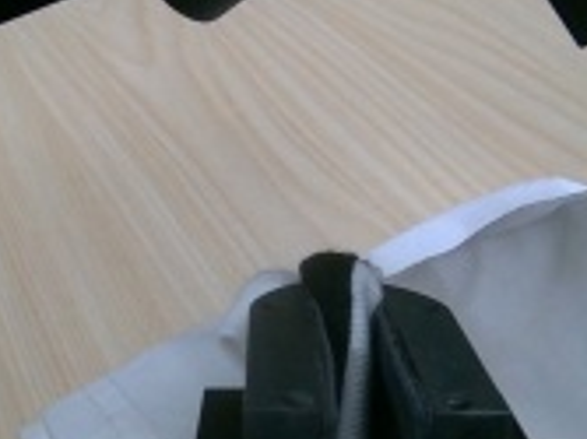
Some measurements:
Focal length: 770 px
depth from camera for the spot at pixel column 507, row 75
(in inches) Reply in plain English.
=> The camera depth at the spot at pixel column 507, row 75 is 12.7 in.
So is the spot at pixel column 230, row 57 further from the camera than 7 in, would you say? (Y/N)
=> Y
closest to cam between the spot at pixel column 15, row 61 and the spot at pixel column 437, row 205? Reply in plain English.
=> The nearer to the camera, of the spot at pixel column 15, row 61 and the spot at pixel column 437, row 205, is the spot at pixel column 437, row 205.
Depth reading at the spot at pixel column 427, row 110 (inches)? Reply in plain English.
=> The distance from the camera to the spot at pixel column 427, row 110 is 12.4 in.
Can you estimate how far the spot at pixel column 230, row 57 is from the spot at pixel column 15, row 61 (inches)? Reply in plain English.
=> The spot at pixel column 230, row 57 lies at a distance from the spot at pixel column 15, row 61 of about 4.2 in.
How far do you reckon the spot at pixel column 427, row 110 is from the spot at pixel column 507, row 75 (inches)? Reply in plain English.
=> The direct distance between the spot at pixel column 427, row 110 and the spot at pixel column 507, row 75 works out to 1.5 in.
Tell me if the spot at pixel column 209, row 128 is beyond 20 in from the camera. (Y/N)
=> N
